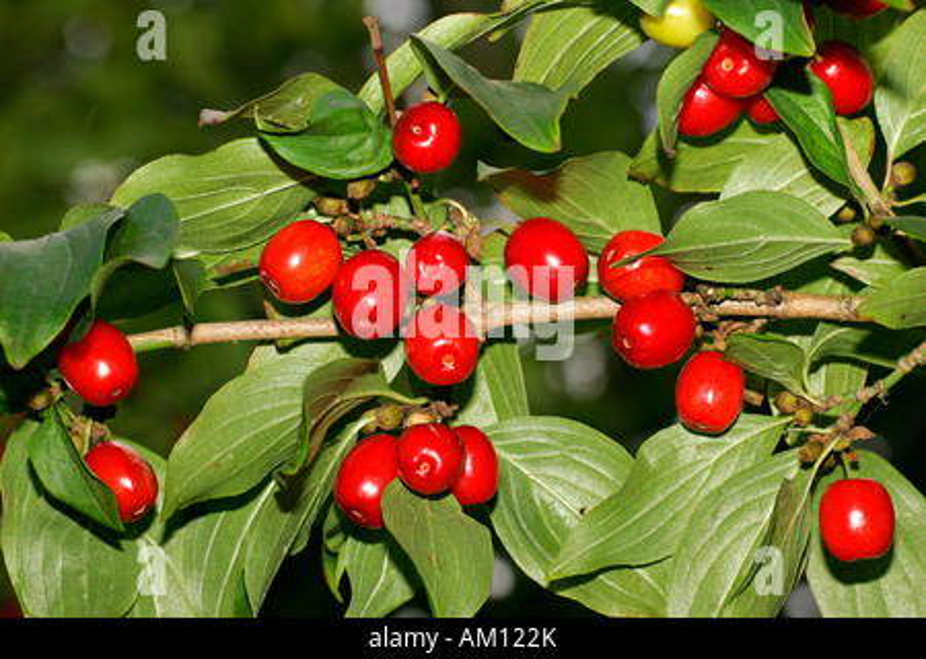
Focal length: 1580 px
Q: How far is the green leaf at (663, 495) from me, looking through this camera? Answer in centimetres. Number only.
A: 27.2
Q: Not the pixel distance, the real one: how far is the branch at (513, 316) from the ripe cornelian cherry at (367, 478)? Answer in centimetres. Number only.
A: 3.9
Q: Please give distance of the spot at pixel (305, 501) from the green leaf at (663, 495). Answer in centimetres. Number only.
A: 6.2
